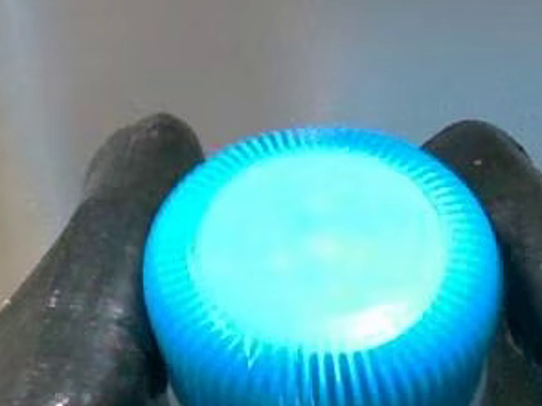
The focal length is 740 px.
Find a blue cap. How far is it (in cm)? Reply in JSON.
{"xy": [324, 267], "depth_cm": 6.5}
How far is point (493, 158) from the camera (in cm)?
8.1
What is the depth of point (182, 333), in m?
0.06
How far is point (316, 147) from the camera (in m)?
0.08
